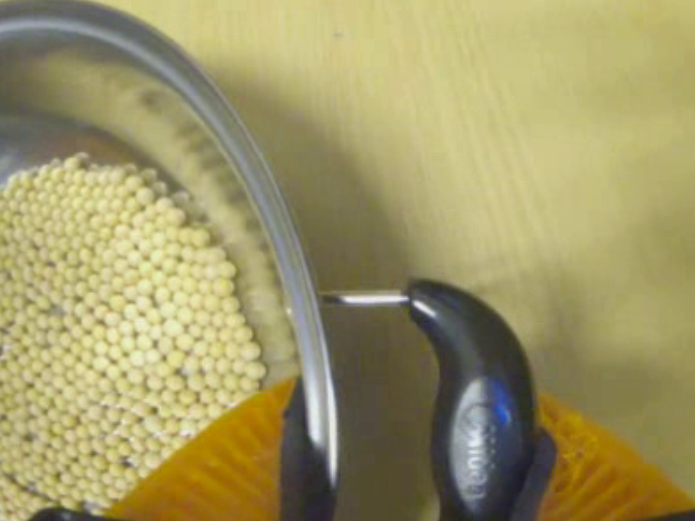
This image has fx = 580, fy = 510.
Input: How far away from the viewer does the point at (461, 325) sit? I need it in m.
Output: Around 0.118m.
Input: Tell me how far into the scene the point at (545, 436) sits, measured from the camera. I need it in m.
Output: Around 0.114m.
Input: Distance of the point at (500, 130) from the lens? I need it in m.
Output: Around 0.195m.
Input: How much distance separates the camera from the point at (59, 91)? I need it in m.
Output: Around 0.181m.
Input: Checking: how far is the point at (644, 185) from my camera right now? I need it in m.
Output: Around 0.181m.
